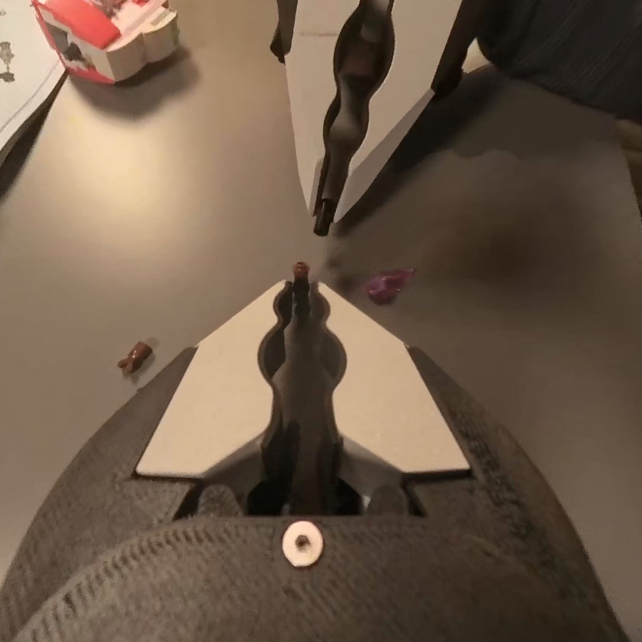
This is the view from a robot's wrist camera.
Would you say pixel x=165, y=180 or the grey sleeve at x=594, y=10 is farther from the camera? the grey sleeve at x=594, y=10
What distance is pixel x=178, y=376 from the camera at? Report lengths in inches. roughly 3.3 inches
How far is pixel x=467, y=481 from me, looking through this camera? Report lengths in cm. roughly 6.5 centimetres
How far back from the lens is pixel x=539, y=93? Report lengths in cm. roughly 24.7 centimetres
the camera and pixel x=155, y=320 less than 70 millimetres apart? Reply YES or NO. NO
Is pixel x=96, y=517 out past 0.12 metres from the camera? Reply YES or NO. NO
